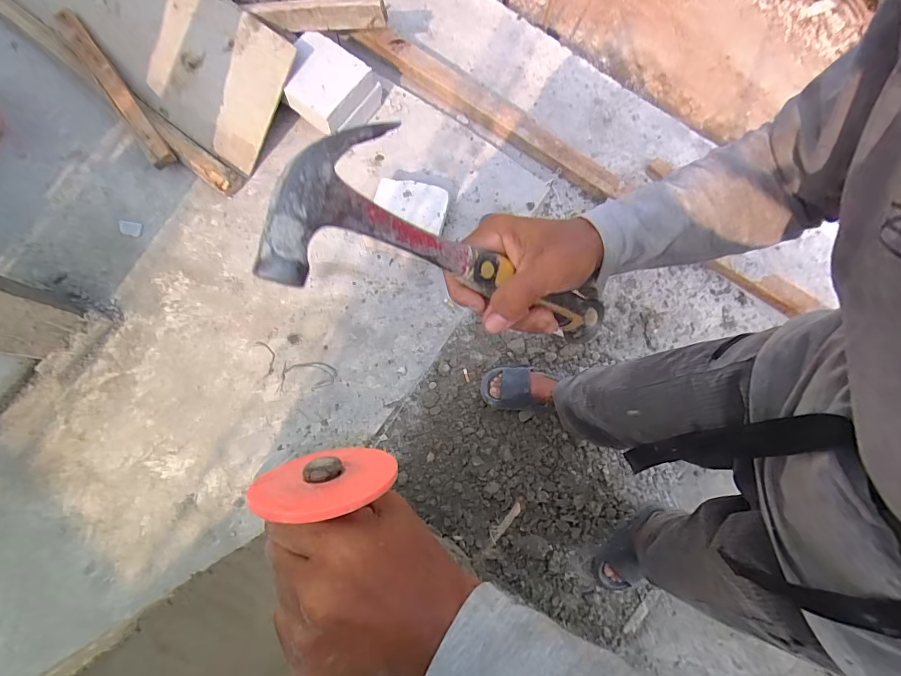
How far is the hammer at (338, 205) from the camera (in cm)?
28.1
